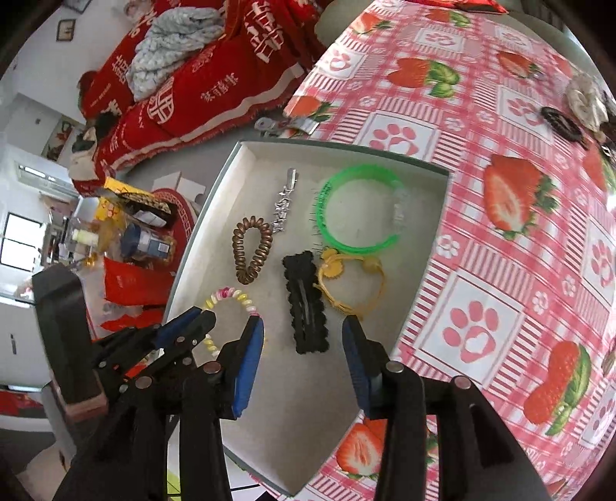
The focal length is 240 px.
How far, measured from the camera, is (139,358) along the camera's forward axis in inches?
5.98

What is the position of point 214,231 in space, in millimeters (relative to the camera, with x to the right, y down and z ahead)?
(-95, -34, 243)

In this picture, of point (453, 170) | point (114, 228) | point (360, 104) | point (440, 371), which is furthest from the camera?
point (114, 228)

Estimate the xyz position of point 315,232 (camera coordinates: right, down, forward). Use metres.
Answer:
(0.012, -0.026, 0.198)

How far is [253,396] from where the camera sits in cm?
19.4

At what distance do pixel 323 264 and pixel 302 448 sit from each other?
166mm

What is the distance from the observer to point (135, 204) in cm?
49.5

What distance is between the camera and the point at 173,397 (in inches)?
2.63

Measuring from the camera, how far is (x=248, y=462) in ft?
0.518

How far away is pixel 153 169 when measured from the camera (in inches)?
56.89

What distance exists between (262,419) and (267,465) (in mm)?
51

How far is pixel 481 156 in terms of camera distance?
0.149 m

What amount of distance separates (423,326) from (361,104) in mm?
229

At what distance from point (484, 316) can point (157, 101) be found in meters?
1.457

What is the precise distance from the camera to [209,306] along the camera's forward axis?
213 mm

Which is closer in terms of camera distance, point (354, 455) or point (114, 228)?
point (354, 455)

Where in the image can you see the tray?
[246, 150]

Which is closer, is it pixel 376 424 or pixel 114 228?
pixel 376 424
